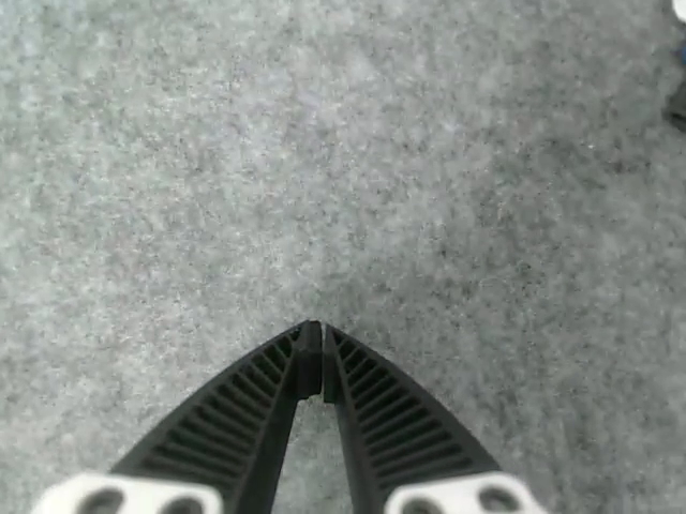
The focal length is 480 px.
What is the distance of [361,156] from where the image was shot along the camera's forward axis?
5.57 inches

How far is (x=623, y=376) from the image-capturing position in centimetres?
13.2

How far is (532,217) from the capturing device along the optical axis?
0.453 feet

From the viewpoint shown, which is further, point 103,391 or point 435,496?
point 103,391

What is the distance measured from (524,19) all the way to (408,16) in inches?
1.35

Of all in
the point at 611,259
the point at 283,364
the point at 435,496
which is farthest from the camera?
the point at 611,259

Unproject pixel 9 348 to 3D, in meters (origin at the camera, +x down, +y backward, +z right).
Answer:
(0.026, -0.140, -0.100)

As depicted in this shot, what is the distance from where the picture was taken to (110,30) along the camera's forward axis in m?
0.149

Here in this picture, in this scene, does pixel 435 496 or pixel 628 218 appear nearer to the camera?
pixel 435 496

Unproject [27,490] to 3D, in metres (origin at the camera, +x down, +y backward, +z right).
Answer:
(0.066, -0.135, -0.092)

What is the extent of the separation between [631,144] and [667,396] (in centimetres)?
7.1

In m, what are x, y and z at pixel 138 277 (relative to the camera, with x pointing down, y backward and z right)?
(0.006, -0.140, -0.062)

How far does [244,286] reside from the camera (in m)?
0.138

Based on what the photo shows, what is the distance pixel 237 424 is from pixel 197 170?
80mm

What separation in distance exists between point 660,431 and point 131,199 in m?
0.162

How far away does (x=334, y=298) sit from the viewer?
0.450 ft

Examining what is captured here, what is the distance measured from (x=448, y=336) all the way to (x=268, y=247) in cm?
5.7

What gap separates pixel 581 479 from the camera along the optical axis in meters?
0.130

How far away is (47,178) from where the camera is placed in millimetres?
144

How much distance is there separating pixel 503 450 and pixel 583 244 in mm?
61

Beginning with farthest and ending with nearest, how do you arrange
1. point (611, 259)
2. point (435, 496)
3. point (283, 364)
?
point (611, 259) → point (283, 364) → point (435, 496)

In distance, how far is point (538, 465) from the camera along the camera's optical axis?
0.431 feet

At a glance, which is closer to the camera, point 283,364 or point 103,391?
point 283,364
